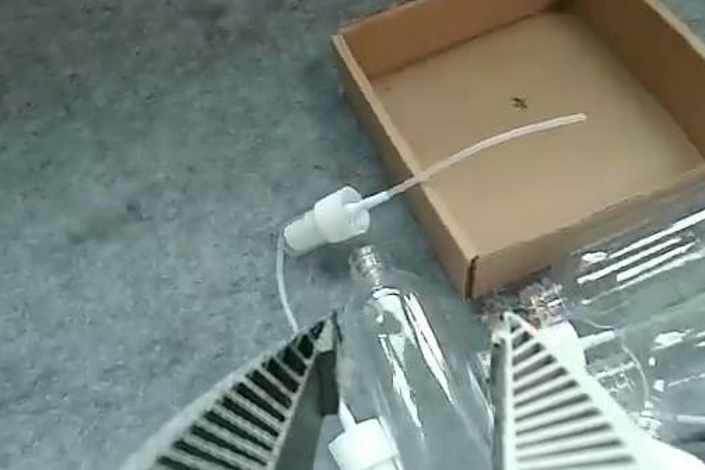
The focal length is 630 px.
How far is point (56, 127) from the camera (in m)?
0.366
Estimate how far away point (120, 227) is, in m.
0.328
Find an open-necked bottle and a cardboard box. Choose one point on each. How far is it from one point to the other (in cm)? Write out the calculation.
Open-necked bottle: pixel (402, 354), depth: about 28.1 cm
Cardboard box: pixel (402, 168), depth: about 29.2 cm
Difference across the image: about 8.4 cm
Depth difference = 29.2 - 28.1 = 1.1 cm
Straight-line distance = sqrt(difference across the image^2 + depth difference^2) = sqrt(8.4^2 + 1.1^2) = 8.5 cm
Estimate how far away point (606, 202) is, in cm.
30.6
